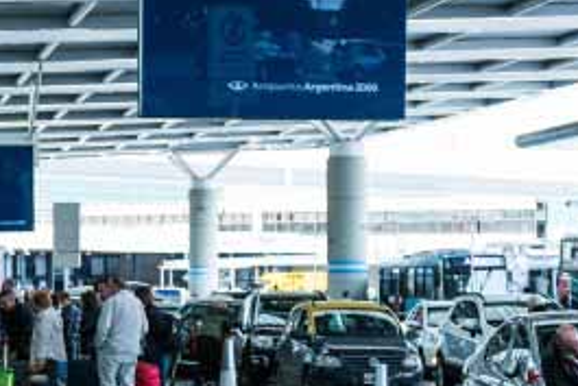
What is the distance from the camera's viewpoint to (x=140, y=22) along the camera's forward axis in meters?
15.9

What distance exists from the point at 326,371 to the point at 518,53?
1789cm

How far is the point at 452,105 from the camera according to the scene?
66638 mm

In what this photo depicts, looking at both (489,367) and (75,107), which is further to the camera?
(75,107)

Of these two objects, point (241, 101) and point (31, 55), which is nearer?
point (241, 101)

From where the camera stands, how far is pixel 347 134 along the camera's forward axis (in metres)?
71.6

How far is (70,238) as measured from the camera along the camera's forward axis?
60.7 metres

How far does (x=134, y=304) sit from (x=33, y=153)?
23995 mm

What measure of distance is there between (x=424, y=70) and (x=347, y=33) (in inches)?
1581

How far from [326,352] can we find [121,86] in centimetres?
2517

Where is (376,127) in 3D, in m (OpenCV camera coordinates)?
(2.67, -2.00, 70.82)

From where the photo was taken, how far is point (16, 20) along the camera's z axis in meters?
45.9

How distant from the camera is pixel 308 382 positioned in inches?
1402

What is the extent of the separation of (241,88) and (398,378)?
778 inches

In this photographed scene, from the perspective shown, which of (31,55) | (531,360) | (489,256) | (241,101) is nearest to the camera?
(241,101)

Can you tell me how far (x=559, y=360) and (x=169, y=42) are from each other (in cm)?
397

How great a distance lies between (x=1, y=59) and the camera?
5171cm

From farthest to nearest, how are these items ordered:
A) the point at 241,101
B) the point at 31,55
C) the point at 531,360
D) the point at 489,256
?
the point at 489,256 → the point at 31,55 → the point at 531,360 → the point at 241,101

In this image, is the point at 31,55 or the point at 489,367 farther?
the point at 31,55

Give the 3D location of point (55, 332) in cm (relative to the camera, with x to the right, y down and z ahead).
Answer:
(-302, 181, 3019)

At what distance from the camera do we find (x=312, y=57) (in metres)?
15.9

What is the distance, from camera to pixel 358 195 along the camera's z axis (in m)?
72.5

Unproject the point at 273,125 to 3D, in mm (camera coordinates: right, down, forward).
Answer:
(-476, -2130, 73279)
